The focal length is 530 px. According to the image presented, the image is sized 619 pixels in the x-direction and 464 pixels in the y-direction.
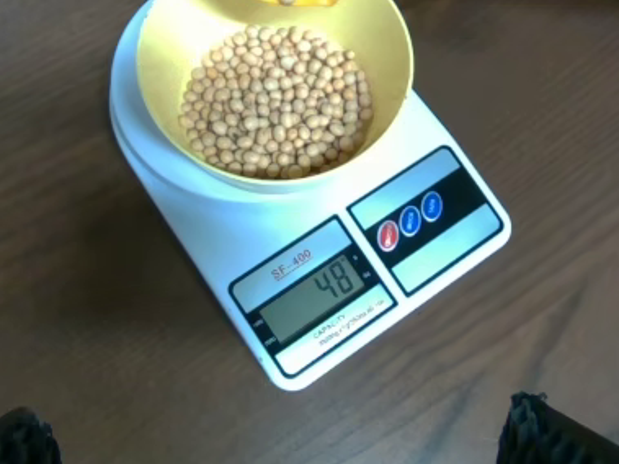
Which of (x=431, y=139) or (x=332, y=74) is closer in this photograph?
(x=332, y=74)

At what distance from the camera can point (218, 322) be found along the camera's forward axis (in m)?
0.276

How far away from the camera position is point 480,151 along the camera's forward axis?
320 mm

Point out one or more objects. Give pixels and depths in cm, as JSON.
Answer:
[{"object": "beans", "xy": [275, 100], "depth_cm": 26.1}]

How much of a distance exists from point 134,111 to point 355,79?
0.112m

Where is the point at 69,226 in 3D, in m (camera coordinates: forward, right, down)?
(0.286, -0.133, -0.003)

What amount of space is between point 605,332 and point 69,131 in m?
0.320

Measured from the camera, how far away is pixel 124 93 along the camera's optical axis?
269mm

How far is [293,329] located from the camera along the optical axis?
26.1 cm

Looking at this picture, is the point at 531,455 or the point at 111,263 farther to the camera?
the point at 111,263

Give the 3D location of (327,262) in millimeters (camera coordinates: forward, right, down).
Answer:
(272, 9, 16)

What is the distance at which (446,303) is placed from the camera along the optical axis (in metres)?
0.290

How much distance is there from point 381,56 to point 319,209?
0.080 meters

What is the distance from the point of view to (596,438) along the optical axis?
81 millimetres

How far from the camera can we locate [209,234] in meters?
0.266

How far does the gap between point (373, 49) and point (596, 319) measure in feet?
0.615

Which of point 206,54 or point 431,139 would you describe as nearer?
point 206,54

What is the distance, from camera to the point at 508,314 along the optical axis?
29.1cm
